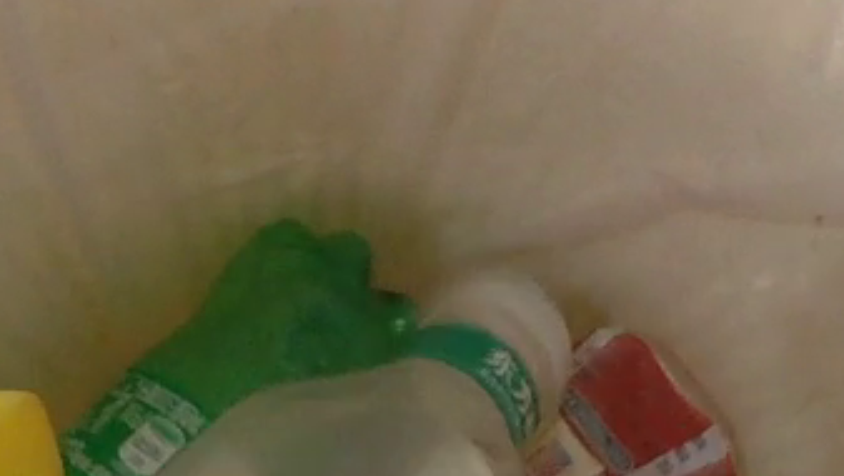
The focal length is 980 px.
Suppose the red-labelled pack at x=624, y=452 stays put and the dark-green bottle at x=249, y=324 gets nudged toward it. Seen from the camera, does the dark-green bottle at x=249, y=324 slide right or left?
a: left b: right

b

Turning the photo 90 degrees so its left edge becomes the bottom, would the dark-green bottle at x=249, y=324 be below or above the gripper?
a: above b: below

b

